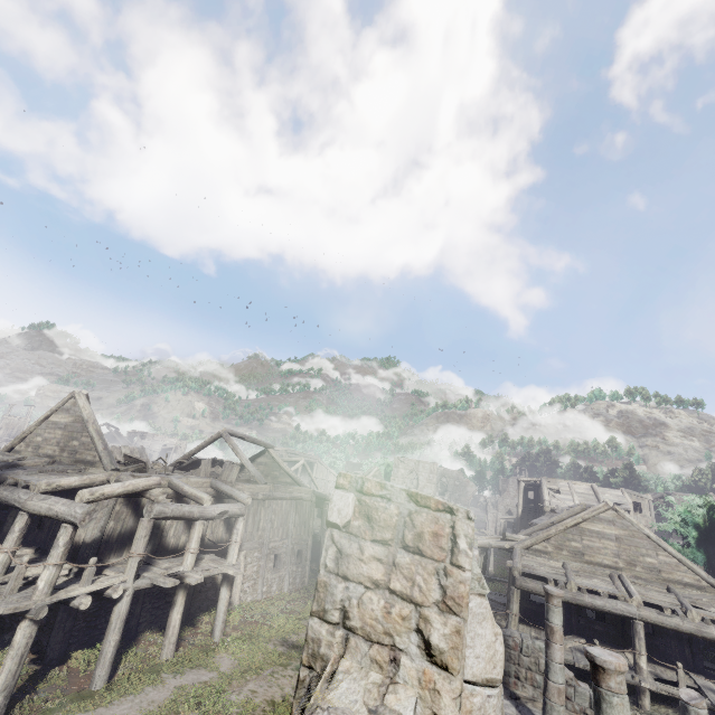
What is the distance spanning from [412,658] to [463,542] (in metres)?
0.95

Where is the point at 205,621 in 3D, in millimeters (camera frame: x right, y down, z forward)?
(-6639, 11624, 15544)

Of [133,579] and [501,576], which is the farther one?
[501,576]

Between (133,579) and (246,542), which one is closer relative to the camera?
(133,579)

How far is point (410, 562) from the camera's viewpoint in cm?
300

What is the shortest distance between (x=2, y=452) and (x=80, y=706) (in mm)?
12907

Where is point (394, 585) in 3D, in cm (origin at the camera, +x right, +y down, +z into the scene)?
(31, 193, 298)

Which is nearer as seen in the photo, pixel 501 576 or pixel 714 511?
pixel 714 511

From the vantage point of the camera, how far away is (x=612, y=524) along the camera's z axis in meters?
17.6

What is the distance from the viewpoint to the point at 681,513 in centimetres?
2643

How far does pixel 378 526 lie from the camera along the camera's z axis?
3189 mm

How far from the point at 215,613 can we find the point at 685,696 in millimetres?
16693

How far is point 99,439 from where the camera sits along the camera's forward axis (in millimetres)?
14592

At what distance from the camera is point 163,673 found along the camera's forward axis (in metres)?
11.2

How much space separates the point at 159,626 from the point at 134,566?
499 cm

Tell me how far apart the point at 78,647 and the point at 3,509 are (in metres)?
7.24

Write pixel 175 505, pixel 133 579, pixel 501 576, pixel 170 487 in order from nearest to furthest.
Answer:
pixel 133 579 < pixel 175 505 < pixel 170 487 < pixel 501 576

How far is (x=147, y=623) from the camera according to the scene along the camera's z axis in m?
13.8

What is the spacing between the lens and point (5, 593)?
9683 millimetres

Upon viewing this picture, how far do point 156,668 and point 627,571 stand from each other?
19992 millimetres

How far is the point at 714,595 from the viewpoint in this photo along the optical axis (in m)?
15.2

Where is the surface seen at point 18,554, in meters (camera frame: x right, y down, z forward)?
(-11.71, 6.88, 12.33)

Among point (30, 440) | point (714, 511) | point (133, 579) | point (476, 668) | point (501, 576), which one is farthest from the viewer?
point (501, 576)
